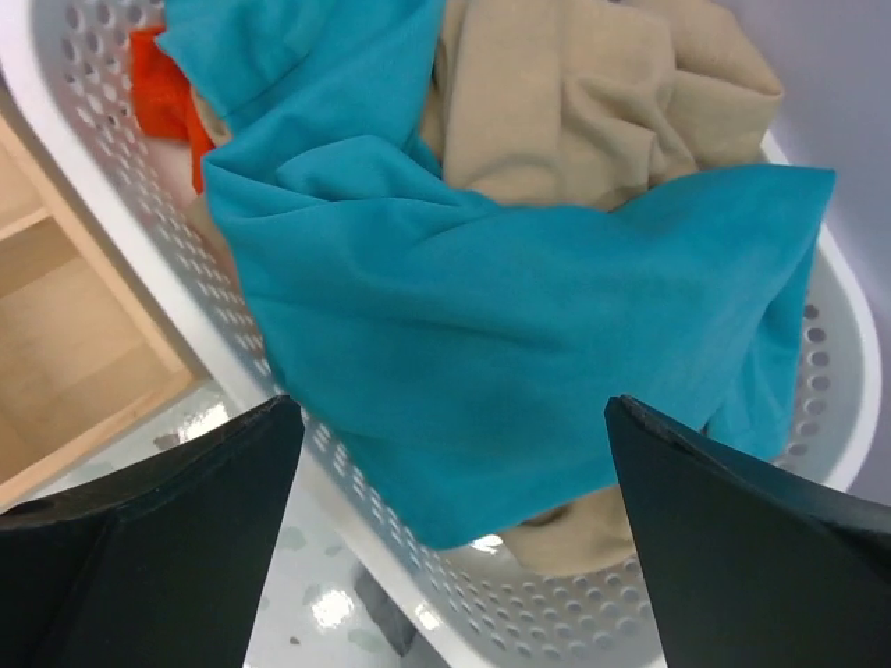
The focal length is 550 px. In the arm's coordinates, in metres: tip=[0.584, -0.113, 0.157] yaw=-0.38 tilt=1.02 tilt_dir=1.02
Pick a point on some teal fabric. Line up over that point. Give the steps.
Teal fabric: at (460, 333)
Spot straight below the gripper: (420, 408)
Gap right in the image ≈ 0.009 m
Gap up in the image ≈ 0.024 m
Image right, in the arm's axes = (cos(yaw), sin(yaw)) = (cos(-0.38), sin(-0.38)) = (0.929, -0.371)
Image up, in the arm's axes = (-sin(yaw), cos(yaw)) = (0.371, 0.929)
Move = gap right × image right + gap up × image up = 0.009 × (0.929, -0.371) + 0.024 × (0.371, 0.929) = (0.017, 0.019) m
Goal = tip + move = (0.584, -0.113) + (0.017, 0.019) = (0.601, -0.094) m
Length of the move = √(0.017² + 0.019²) = 0.025 m
Lined up before moving (within 0.02 m)? 0.025 ≥ 0.02, so no
